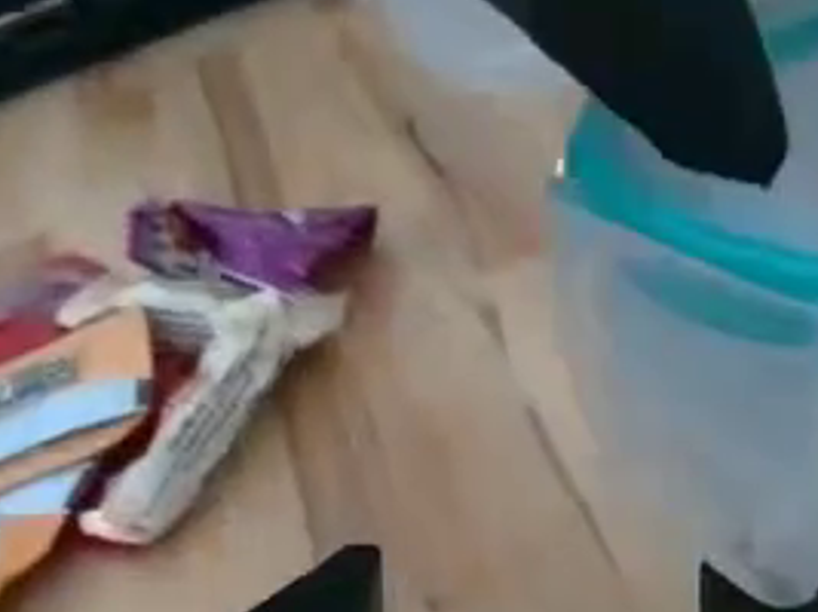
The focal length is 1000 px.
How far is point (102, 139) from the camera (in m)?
0.463
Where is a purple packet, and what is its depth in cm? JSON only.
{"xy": [286, 249], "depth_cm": 27.9}
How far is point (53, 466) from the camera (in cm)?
24.8
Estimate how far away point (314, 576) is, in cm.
9.5
